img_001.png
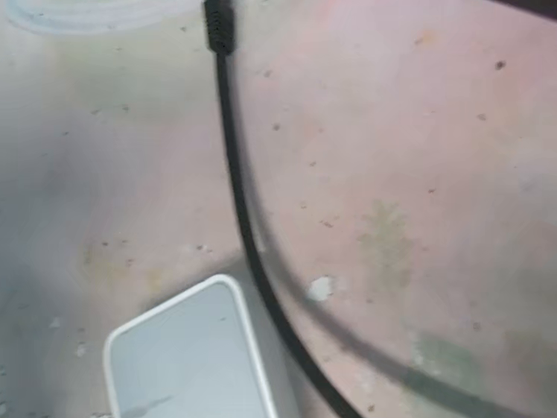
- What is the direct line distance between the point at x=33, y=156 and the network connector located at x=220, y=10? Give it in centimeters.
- Around 14 centimetres
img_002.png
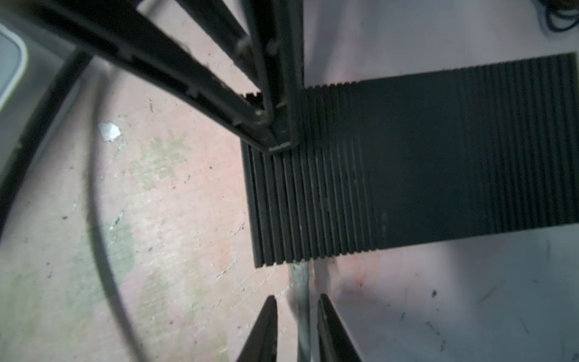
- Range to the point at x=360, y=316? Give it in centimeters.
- Around 11 centimetres
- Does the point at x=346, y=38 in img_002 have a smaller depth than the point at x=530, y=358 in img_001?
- Yep
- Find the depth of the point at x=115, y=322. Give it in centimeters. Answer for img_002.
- Around 11 centimetres
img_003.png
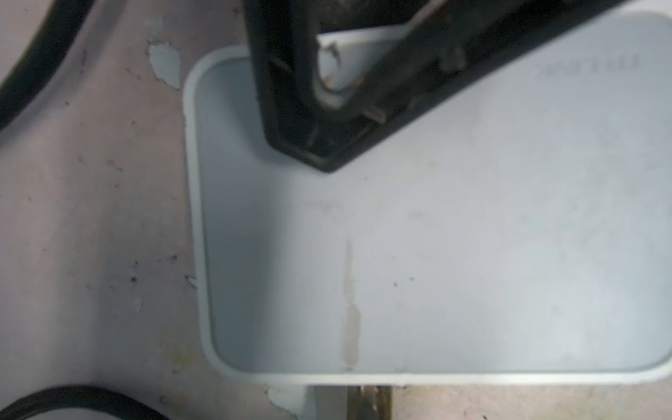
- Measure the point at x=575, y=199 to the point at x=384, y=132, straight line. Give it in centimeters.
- Around 5 centimetres
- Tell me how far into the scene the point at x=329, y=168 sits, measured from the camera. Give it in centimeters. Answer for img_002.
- Around 9 centimetres
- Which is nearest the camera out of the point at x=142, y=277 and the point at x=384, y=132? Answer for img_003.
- The point at x=384, y=132
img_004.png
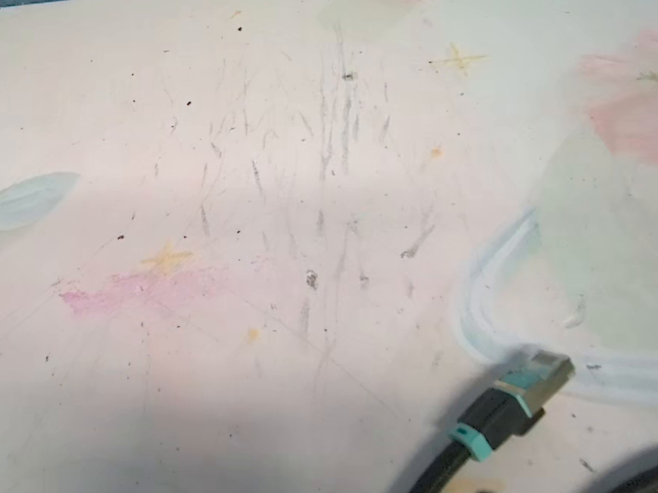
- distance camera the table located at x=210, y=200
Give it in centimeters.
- Around 24 centimetres
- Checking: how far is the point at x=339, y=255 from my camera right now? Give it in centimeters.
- Around 23 centimetres
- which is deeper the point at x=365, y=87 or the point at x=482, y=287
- The point at x=365, y=87
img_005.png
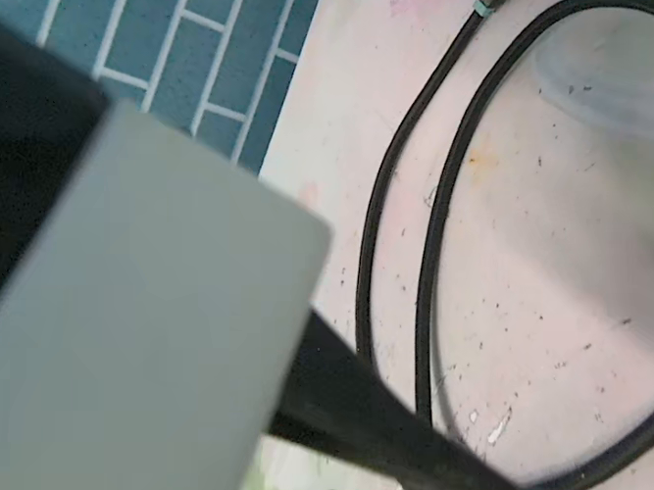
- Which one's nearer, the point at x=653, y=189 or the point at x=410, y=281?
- The point at x=653, y=189
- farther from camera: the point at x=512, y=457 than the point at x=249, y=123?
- Nope
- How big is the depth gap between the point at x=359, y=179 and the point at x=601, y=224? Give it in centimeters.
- Around 18 centimetres
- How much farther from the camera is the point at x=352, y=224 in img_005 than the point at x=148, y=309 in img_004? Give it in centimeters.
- 18 centimetres
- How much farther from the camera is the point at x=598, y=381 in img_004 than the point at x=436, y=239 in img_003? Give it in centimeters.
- 12 centimetres
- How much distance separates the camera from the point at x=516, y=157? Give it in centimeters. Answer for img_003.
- Around 7 centimetres
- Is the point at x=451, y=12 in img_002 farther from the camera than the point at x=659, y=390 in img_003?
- Yep
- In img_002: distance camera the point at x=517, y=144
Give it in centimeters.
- Around 9 centimetres
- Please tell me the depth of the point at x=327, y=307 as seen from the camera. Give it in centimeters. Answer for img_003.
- Around 8 centimetres
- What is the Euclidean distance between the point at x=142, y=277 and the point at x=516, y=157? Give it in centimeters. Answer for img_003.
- Around 12 centimetres
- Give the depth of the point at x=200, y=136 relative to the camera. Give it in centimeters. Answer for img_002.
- Around 11 centimetres
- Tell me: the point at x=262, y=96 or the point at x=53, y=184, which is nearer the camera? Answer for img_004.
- The point at x=53, y=184
